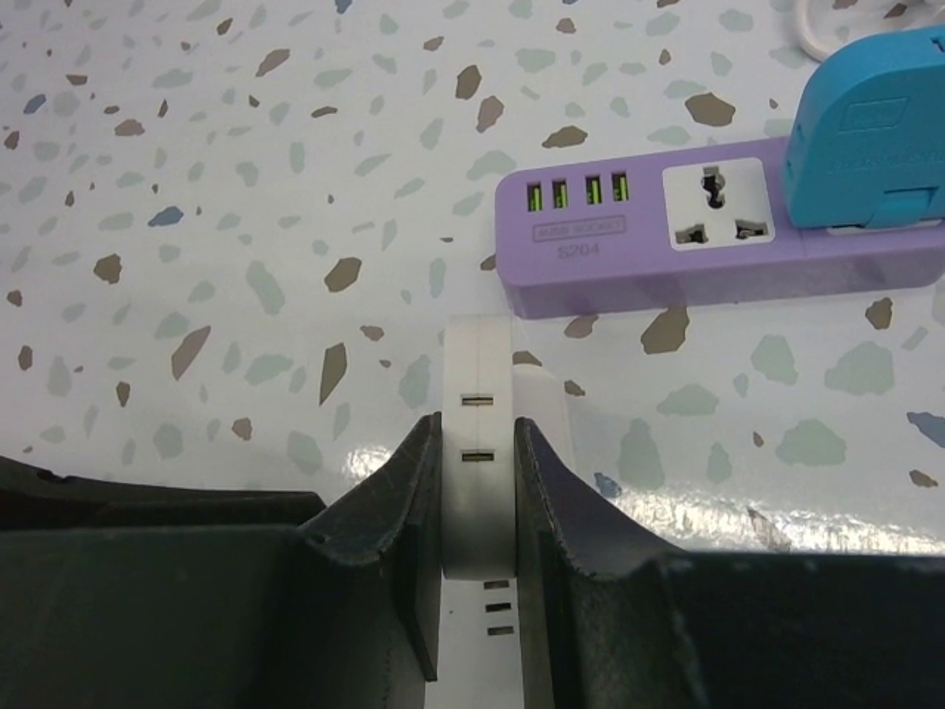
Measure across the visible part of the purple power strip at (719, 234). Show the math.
Real size ≈ 5.5 cm
Opposite edges: (712, 147), (725, 301)
Size in the image = √((725 - 712)² + (301 - 147)²) = 155 px
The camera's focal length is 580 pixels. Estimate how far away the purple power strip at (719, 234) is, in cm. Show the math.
Distance from the camera = focal length · real size / size in the image = 580 · 5.5 / 155 = 20.6 cm
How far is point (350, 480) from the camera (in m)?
0.227
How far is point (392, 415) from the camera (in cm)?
23.2
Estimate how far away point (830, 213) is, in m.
0.177
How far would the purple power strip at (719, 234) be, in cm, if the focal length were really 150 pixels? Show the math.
Distance from the camera = focal length · real size / size in the image = 150 · 5.5 / 155 = 5.3 cm
